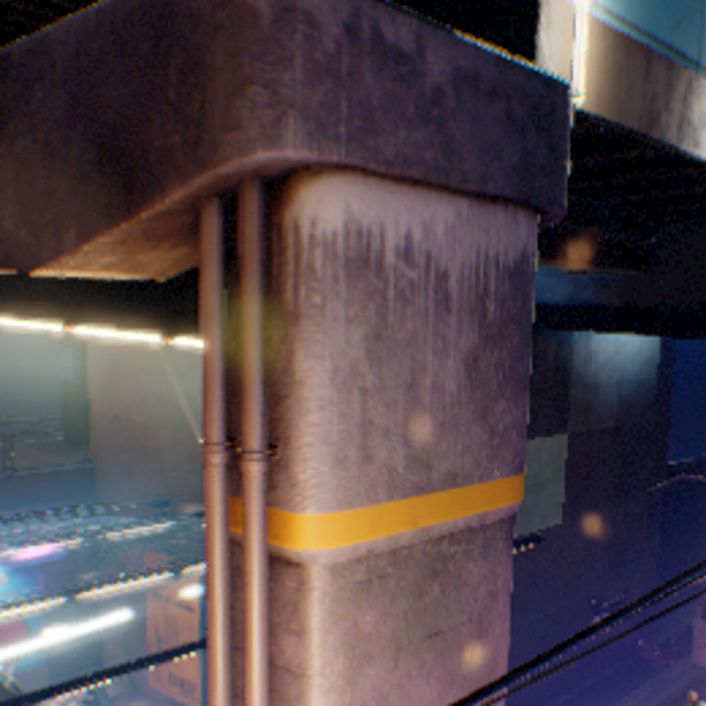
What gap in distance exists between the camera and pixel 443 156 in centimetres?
806

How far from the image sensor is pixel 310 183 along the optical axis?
7.34 metres

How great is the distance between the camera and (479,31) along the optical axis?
331 inches

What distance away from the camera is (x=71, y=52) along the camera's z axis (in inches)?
337

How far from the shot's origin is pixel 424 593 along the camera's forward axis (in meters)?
8.45

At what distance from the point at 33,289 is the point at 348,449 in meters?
6.58

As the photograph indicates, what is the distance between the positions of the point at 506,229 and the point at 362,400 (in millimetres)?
2524

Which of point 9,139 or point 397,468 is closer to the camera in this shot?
point 397,468

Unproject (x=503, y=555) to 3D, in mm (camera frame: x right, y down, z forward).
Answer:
(1682, 2264, 9320)

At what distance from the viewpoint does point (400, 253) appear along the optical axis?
787cm

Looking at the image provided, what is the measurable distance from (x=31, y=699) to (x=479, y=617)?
855 centimetres

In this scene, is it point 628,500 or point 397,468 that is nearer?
point 397,468

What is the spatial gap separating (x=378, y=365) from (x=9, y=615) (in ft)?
41.0

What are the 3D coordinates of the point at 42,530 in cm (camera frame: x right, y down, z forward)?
(-797, 489, 2446)

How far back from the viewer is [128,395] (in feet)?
92.8

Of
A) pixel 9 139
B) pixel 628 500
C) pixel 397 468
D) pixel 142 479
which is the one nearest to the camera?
pixel 397 468

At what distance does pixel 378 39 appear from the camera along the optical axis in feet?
24.5

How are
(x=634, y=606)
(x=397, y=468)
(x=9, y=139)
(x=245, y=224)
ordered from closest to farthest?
(x=634, y=606) < (x=245, y=224) < (x=397, y=468) < (x=9, y=139)

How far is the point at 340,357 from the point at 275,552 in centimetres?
187

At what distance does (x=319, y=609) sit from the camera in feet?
25.0

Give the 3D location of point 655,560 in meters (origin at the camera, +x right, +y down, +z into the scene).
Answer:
(13.87, 9.52, 37.22)

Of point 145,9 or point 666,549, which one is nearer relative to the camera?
point 145,9

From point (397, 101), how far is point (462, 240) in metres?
1.43
